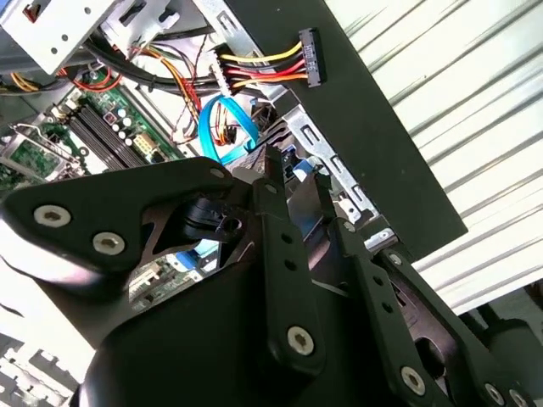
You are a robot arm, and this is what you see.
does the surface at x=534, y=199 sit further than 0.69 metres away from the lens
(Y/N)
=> N
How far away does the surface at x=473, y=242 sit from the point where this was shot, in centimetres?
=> 39.7 centimetres.
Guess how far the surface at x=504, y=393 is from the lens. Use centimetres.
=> About 8.0 centimetres from the camera.
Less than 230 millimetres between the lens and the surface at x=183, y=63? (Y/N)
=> N
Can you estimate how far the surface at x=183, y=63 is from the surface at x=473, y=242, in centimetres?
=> ~38.0 centimetres
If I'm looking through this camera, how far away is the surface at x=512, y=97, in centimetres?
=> Its depth is about 32.2 centimetres.
